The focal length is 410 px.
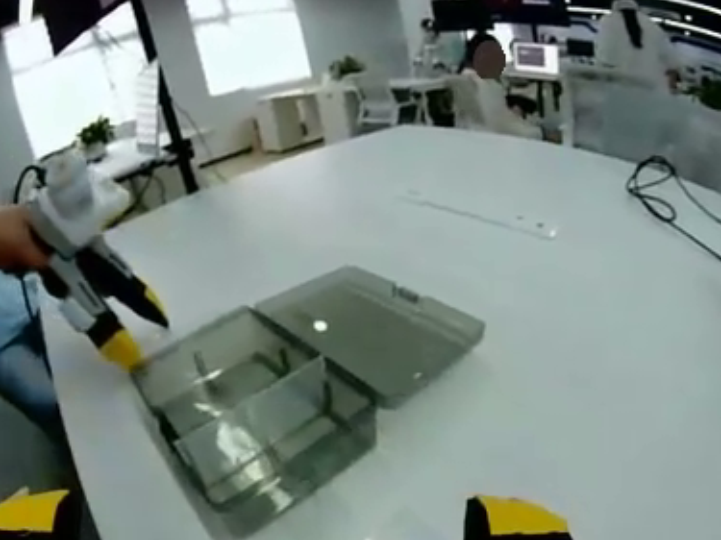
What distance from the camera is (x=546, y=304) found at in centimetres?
37.1

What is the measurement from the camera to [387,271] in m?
0.45

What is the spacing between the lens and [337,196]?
0.71 meters

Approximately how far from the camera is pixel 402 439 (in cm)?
25.3

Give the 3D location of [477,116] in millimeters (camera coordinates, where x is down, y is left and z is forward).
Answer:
(-814, -647, 2002)

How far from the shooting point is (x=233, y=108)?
4923mm

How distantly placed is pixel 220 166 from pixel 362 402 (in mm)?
5062

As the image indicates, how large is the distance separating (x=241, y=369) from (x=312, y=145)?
4.91m

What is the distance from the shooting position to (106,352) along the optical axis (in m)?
0.29

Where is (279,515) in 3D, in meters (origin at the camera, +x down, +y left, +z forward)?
(0.144, 0.042, 0.205)

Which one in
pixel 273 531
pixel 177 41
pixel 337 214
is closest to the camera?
pixel 273 531

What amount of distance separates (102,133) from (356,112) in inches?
93.19

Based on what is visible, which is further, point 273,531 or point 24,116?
point 24,116

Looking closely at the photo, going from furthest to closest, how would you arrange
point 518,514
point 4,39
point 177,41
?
point 177,41, point 4,39, point 518,514

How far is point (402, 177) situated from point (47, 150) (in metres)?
4.69

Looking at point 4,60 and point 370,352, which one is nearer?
point 370,352

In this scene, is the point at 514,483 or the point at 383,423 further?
the point at 383,423

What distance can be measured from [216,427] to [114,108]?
5065 millimetres

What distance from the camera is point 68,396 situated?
0.30 m

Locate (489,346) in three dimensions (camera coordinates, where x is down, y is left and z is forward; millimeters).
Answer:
(61, -110, 328)

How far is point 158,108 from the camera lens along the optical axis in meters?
0.80

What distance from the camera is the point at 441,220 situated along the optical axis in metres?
0.57

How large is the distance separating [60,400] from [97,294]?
12.4cm
